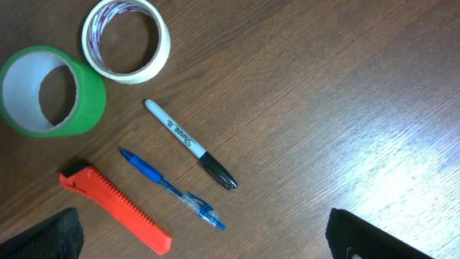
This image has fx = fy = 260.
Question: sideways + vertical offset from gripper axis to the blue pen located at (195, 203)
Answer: Aligning the claw with the blue pen located at (195, 203) in the gripper's own frame takes 0.013m left and 0.125m down.

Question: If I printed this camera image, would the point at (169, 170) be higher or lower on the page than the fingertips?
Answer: In the camera image, the point at (169, 170) appears higher than the fingertips.

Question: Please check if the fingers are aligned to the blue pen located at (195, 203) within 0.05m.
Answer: No

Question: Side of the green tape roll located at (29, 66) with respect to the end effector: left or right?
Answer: To grasp the green tape roll located at (29, 66), the jaws have to slide left.

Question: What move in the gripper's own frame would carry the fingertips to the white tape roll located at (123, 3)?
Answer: Your fingertips get to the white tape roll located at (123, 3) if you move the hand 0.091m left, 0.077m up and 0.234m forward.

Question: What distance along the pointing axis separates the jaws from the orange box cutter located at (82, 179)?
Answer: Looking down the gripper's axis, the fingertips are behind the orange box cutter located at (82, 179) by 0.161m.

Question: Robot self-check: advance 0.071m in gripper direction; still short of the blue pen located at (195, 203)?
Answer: Yes

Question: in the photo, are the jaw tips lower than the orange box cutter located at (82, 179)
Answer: Yes.

